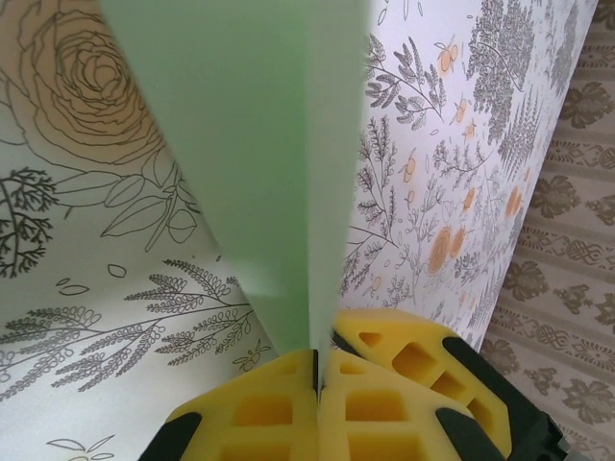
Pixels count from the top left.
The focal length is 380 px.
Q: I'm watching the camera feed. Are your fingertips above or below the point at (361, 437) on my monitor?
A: The fingertips appear above the point at (361, 437) in the frame.
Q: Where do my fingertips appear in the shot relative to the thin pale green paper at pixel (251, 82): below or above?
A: The fingertips appear below the thin pale green paper at pixel (251, 82) in the shot.
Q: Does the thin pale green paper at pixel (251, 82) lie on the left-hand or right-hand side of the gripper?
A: Left, that's it.
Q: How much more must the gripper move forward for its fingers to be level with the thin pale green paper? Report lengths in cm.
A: About 2.8 cm.
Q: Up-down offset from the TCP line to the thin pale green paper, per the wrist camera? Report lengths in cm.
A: Jog 6.5 cm up.
